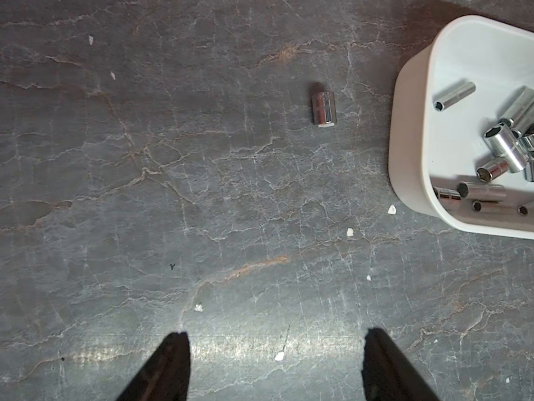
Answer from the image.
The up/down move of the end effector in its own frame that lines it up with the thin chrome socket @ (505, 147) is 42 mm down.
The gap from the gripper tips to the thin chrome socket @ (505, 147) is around 330 mm.
